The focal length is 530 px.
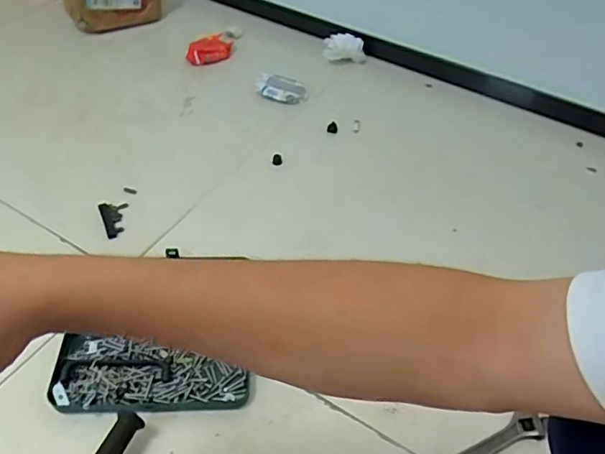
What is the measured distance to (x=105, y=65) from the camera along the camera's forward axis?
109.5cm

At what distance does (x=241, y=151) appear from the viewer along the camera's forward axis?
102.7 cm

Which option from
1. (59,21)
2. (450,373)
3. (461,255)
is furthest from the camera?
(59,21)

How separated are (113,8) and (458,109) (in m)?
0.784

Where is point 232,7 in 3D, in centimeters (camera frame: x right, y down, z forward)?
(-16.8, -52.5, 127.2)

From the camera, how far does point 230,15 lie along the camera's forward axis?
124.5 centimetres

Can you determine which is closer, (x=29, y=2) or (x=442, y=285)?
(x=442, y=285)

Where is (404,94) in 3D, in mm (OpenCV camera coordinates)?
(228, -297, 1191)

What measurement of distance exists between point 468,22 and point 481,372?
31.66 inches

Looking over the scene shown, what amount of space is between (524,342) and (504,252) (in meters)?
0.753

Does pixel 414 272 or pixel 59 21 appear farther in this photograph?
pixel 59 21

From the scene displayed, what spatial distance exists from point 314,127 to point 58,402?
665mm

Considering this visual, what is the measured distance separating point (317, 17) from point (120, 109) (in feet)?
1.628

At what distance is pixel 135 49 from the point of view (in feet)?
3.642

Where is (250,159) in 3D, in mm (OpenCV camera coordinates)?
(-98, -128, 1003)

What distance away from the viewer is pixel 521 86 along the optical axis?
1.082 metres

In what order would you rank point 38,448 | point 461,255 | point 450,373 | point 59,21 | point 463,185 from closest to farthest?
point 450,373, point 38,448, point 461,255, point 463,185, point 59,21

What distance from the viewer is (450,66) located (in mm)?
1168

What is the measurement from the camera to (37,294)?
0.817 feet

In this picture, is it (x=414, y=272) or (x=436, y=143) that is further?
(x=436, y=143)

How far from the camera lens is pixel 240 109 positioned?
3.475ft

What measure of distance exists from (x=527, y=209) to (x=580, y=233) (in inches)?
4.61

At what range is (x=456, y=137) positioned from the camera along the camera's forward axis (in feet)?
3.753
